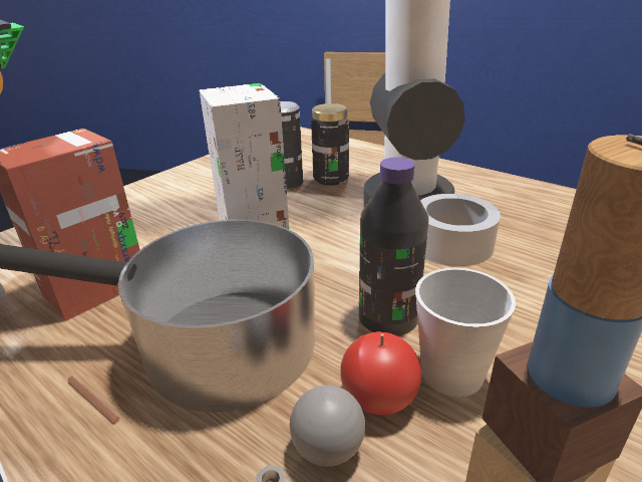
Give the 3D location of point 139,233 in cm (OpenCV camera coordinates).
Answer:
(-25.6, -1.1, 67.1)

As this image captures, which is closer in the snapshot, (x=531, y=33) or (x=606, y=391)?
(x=606, y=391)

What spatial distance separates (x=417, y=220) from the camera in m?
0.42

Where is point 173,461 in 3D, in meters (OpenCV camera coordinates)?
(-0.113, 0.168, 0.362)

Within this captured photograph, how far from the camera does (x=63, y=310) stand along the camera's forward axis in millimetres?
503

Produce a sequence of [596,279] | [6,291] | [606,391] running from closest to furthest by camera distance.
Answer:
[596,279] < [606,391] < [6,291]

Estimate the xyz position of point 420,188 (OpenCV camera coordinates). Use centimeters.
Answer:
(14.0, -7.4, 66.7)

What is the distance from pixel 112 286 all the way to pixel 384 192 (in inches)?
12.93

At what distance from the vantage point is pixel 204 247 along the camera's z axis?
0.50m

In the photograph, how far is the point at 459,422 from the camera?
38.6cm

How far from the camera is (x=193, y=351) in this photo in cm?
36.4

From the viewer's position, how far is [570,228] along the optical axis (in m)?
0.21

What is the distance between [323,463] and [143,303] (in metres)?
0.23

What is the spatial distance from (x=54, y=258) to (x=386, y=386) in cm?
30.7

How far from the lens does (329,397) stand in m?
0.34

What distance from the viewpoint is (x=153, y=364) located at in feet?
1.29

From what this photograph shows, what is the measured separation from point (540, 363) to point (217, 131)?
0.35 meters

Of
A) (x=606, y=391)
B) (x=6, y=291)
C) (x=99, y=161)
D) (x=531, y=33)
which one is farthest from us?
(x=531, y=33)

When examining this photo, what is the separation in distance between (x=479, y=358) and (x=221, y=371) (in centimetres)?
20.6

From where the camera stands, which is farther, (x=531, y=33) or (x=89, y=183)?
(x=531, y=33)

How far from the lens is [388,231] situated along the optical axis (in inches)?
16.37

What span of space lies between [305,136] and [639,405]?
861 millimetres
